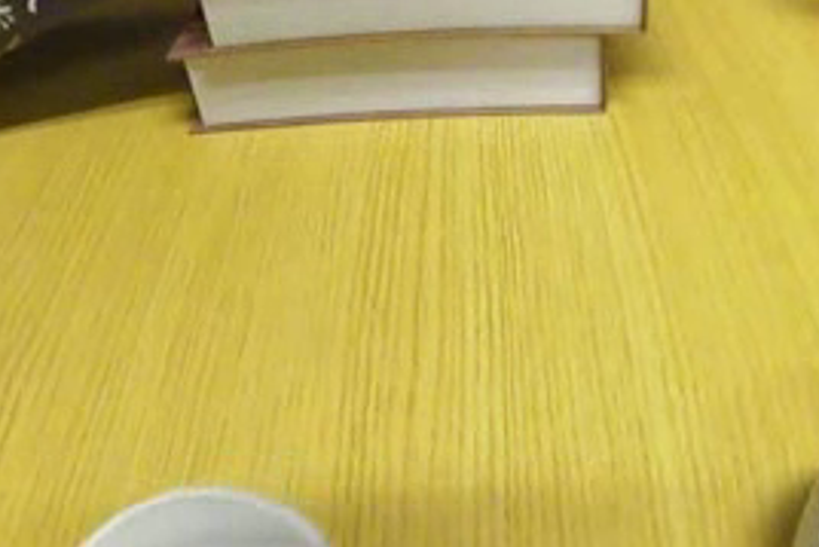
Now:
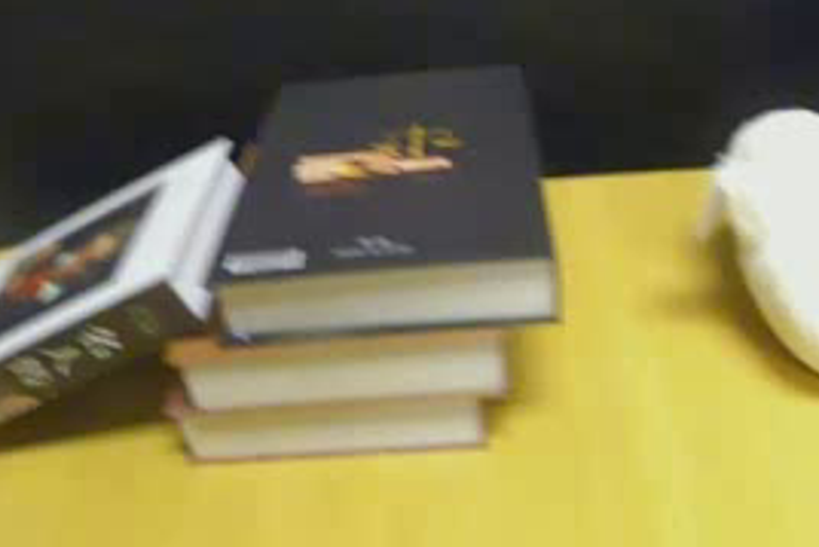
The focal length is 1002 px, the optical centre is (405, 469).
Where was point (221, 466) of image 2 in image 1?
[241, 132]
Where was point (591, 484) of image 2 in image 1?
[753, 163]
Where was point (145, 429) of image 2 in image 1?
[140, 100]
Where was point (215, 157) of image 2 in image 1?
out of view
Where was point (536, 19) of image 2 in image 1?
out of view
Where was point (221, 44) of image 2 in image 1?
out of view
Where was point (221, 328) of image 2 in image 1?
out of view
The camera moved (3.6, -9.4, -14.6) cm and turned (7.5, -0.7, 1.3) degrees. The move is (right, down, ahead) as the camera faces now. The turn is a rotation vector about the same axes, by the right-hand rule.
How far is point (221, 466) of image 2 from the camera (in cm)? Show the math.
In image 1: (241, 132)
Lens distortion: too large to triangulate
Estimated depth: about 53.8 cm
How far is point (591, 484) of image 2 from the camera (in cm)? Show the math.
In image 1: (753, 163)
Lens distortion: too large to triangulate
Estimated depth: about 49.3 cm
